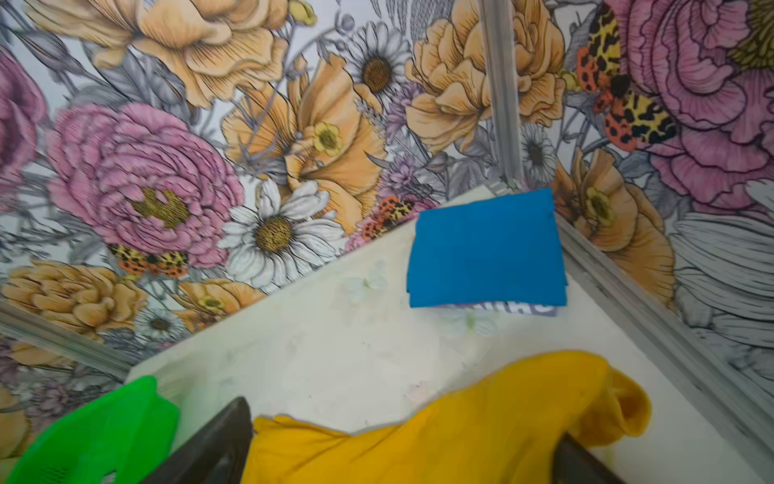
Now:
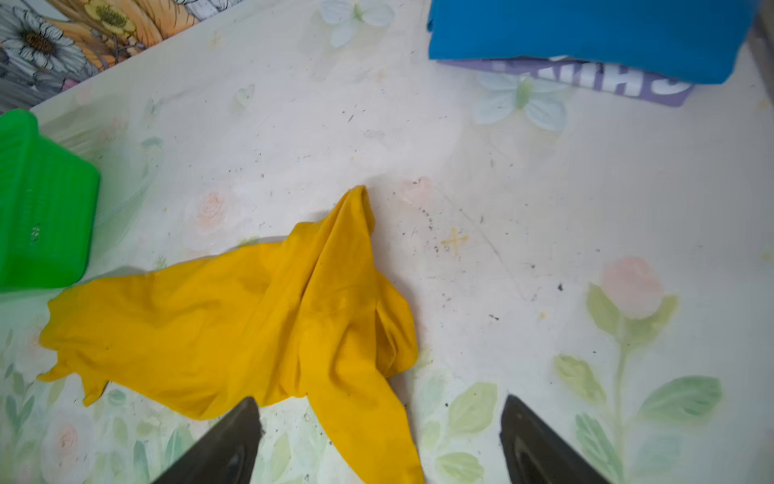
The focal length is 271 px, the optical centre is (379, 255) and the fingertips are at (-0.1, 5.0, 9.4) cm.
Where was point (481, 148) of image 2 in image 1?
[453, 355]
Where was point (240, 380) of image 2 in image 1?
out of view
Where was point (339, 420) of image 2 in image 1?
out of view
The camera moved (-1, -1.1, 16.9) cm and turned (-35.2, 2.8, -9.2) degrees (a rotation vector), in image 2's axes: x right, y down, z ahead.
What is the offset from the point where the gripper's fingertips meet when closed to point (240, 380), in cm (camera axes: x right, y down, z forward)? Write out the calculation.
In image 1: out of view, so can't triangulate
Depth by eye ~ 27.3 cm
Right of the camera ~ -14.0 cm
Down from the camera ~ 11.7 cm
Offset = (right, down, depth) - fingertips = (-14.0, 11.7, 27.3) - (-0.1, 5.0, 9.4) = (-13.9, 6.7, 17.9) cm
Would the fingertips close on that exact spot? no
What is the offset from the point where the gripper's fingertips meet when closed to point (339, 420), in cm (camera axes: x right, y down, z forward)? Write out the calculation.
In image 1: out of view, so can't triangulate
Depth by eye ~ 24.6 cm
Right of the camera ~ -3.6 cm
Down from the camera ~ 14.0 cm
Offset = (right, down, depth) - fingertips = (-3.6, 14.0, 24.6) - (-0.1, 5.0, 9.4) = (-3.5, 9.0, 15.2) cm
Would the fingertips close on that exact spot? no
